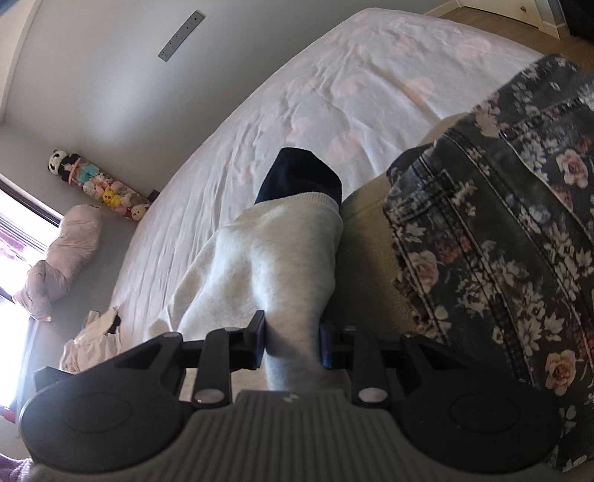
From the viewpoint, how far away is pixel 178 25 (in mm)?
1264

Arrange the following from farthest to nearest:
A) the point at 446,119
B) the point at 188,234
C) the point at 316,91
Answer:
the point at 188,234, the point at 316,91, the point at 446,119

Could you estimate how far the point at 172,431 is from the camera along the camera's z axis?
42 mm

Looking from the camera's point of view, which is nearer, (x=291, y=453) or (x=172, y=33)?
(x=291, y=453)

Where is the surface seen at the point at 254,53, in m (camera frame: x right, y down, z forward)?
(-0.252, -1.289, 1.483)

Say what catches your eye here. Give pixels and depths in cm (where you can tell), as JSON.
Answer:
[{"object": "white garment", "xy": [93, 341], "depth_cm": 73.5}, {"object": "dark floral denim garment", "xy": [501, 230], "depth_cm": 10.3}, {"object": "navy cuff", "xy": [301, 178]}]

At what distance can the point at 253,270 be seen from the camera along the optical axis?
0.16 m

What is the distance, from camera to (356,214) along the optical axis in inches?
9.13

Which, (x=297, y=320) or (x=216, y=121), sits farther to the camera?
(x=216, y=121)

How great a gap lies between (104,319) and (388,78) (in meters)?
1.19

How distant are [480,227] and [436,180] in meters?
0.04

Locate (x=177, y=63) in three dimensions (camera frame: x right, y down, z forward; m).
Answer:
(-0.798, -1.285, 1.479)

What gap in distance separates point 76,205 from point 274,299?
2.69 metres

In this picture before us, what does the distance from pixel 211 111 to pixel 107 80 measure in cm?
91.9

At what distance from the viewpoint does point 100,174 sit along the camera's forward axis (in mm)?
1999

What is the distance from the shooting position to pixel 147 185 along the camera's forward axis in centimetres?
231.0

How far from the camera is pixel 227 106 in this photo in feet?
5.87

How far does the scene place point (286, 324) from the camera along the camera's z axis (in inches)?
4.66
